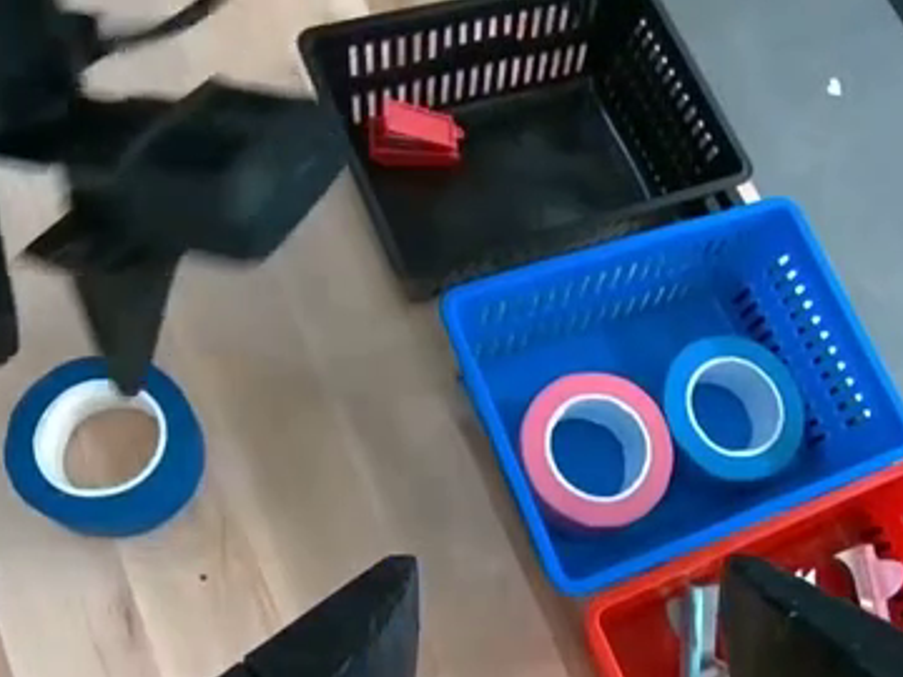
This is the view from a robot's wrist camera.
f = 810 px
**Question:** From the point of view of a person staring straight into this camera, is the pink tape roll near 603,399 toward their right or left?
**Answer:** left

**Question:** Rotating the picture 90 degrees counterclockwise, which would sit farther left, the blue tape roll near 124,510 or the pink tape roll near 603,399?
**Answer:** the pink tape roll

**Question:** Which one, the pink tape roll near 603,399 or the blue tape roll near 124,510, is not the leftmost of the two?
**Answer:** the pink tape roll

**Question:** Would it be wrong to say the part of the blue basket near 608,307 is in the right half of the picture?
**Answer:** no

**Question:** Turn this picture through a full turn: is the blue tape roll near 124,510 then on the right or left of it?
**Answer:** left

**Question:** If only the right half of the picture were kept, would the part of the blue basket near 608,307 be cropped out?
**Answer:** no

